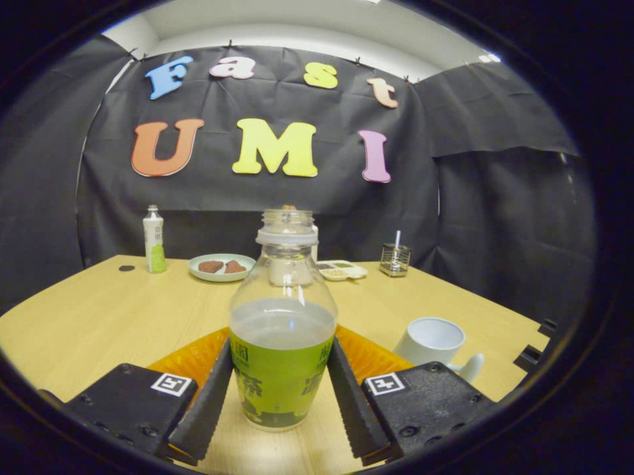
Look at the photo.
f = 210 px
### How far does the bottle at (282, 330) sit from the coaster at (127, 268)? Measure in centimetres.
Around 65.2 centimetres

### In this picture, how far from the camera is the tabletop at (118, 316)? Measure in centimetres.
Around 21.4 centimetres

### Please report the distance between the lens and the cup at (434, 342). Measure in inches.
Around 7.1 inches

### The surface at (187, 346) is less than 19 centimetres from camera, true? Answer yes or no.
Yes

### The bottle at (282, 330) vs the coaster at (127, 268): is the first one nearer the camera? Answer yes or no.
Yes

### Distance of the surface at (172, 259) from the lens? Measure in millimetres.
Around 615 millimetres

